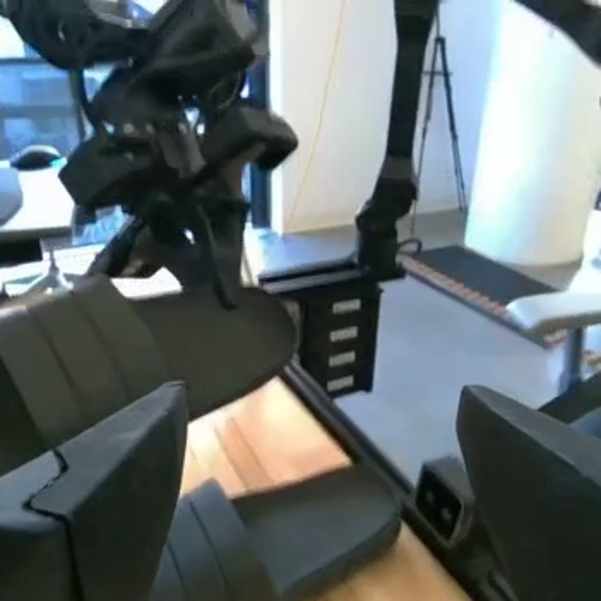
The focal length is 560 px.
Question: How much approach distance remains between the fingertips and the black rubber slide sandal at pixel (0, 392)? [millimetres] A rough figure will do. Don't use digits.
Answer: One hundred seventy-four millimetres

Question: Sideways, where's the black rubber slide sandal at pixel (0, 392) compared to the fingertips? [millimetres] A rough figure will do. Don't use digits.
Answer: Left one hundred sixty-three millimetres

